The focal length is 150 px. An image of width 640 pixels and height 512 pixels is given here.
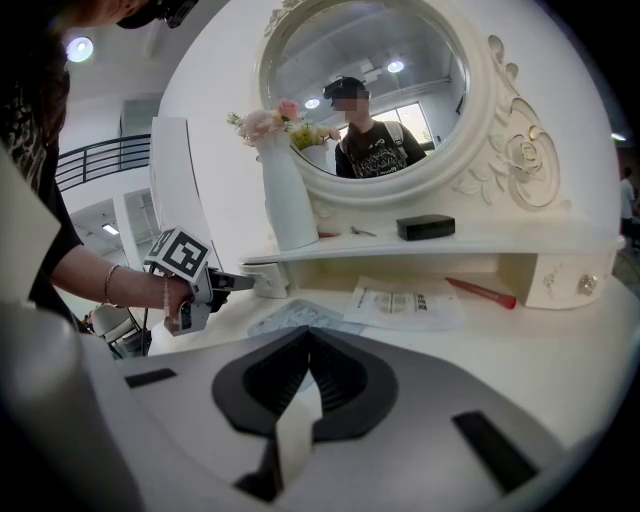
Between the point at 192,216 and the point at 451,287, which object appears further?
the point at 192,216

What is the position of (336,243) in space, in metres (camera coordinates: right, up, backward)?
(0.034, 0.020, -0.258)

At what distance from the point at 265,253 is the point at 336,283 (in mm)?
167

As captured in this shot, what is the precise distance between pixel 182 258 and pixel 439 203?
15.80 inches

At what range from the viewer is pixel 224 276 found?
0.242m

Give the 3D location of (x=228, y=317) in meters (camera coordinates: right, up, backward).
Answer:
(-0.177, -0.126, -0.268)

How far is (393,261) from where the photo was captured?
0.882ft

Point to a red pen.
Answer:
(482, 293)

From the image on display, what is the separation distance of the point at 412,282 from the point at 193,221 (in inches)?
43.11

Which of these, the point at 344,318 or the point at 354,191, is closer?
the point at 344,318

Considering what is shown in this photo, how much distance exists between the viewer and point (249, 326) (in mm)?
228

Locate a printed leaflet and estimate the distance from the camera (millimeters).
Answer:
[405, 301], 194 millimeters

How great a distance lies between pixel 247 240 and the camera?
64.2 cm

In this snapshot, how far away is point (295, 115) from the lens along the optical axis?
0.729ft

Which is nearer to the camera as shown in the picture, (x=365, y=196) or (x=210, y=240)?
(x=365, y=196)

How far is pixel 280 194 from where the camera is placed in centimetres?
26.9

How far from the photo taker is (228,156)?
55.4 cm

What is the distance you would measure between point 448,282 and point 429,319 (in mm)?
91

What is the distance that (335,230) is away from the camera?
0.328 meters
